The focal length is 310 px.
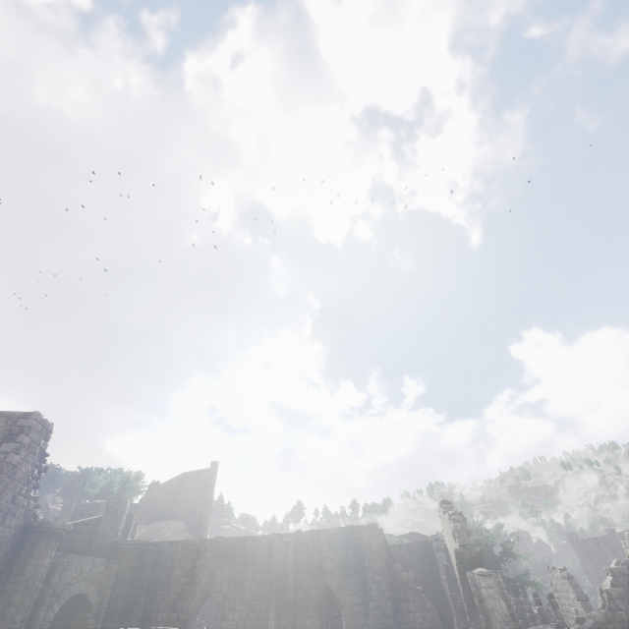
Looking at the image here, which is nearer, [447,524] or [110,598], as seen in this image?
[447,524]

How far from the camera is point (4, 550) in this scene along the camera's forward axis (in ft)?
47.5

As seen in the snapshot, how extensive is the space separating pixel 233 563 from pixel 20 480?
1299cm

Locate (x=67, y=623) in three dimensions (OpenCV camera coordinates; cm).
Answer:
(-1386, 1734, 1764)

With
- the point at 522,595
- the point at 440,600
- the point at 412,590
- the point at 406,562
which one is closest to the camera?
the point at 412,590

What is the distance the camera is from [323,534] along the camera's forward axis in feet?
65.4

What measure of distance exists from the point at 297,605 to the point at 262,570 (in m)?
2.77

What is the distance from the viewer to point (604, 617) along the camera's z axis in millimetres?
15164

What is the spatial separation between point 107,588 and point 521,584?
1299 inches

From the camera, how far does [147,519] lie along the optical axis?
158 feet

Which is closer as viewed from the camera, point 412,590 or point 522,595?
point 412,590

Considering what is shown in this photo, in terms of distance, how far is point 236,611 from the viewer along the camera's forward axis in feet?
60.5

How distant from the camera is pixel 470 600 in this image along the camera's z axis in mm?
11633

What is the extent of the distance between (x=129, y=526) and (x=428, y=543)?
24702 millimetres

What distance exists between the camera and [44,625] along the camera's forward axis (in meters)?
15.3

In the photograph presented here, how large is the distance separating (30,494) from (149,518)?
133 feet

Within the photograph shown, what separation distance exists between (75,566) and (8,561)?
356cm

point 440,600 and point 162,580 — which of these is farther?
point 440,600

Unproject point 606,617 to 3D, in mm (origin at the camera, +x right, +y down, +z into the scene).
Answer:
(14127, 14649, 15195)

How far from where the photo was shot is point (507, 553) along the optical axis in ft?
130

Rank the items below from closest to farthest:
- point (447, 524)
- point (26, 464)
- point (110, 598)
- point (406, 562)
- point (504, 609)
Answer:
1. point (504, 609)
2. point (447, 524)
3. point (26, 464)
4. point (110, 598)
5. point (406, 562)

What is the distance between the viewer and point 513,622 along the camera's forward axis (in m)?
9.08

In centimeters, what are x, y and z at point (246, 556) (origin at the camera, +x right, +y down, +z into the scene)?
(-438, 1553, 2016)
